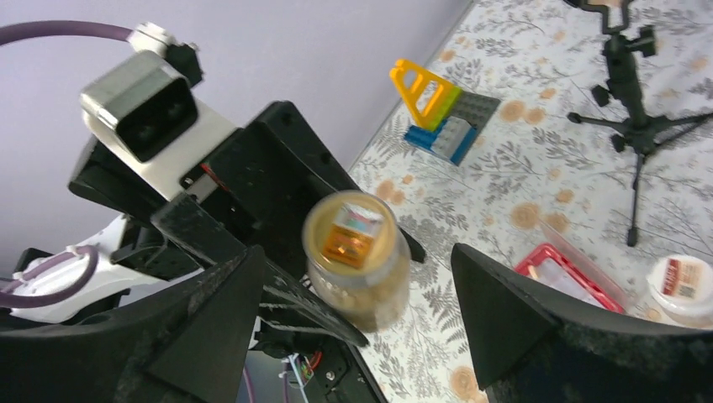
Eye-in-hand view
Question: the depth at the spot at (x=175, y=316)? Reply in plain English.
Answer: Measured from the camera, the spot at (x=175, y=316) is 78 millimeters away.

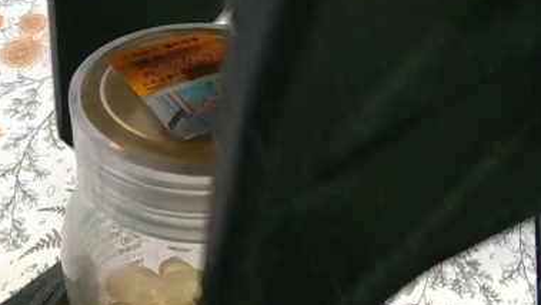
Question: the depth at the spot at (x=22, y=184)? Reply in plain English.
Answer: Measured from the camera, the spot at (x=22, y=184) is 479 millimeters away.

